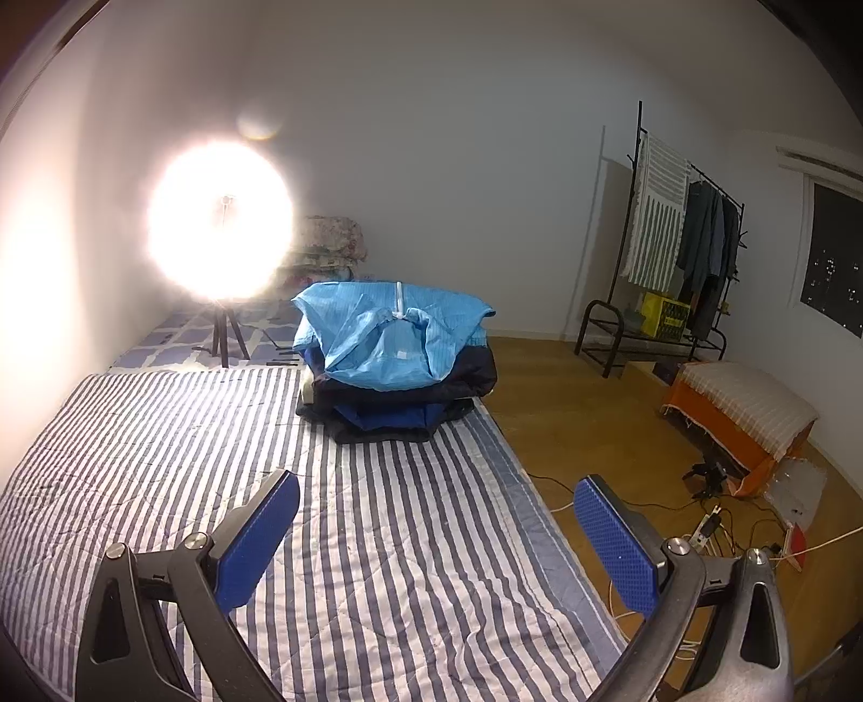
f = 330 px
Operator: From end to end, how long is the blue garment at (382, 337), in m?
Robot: approximately 0.313 metres
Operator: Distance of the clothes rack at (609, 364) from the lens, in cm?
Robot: approximately 182.1 centimetres
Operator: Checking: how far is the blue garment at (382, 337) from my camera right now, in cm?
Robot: approximately 45.3 centimetres
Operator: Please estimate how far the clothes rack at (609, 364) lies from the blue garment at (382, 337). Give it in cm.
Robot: approximately 180.3 centimetres
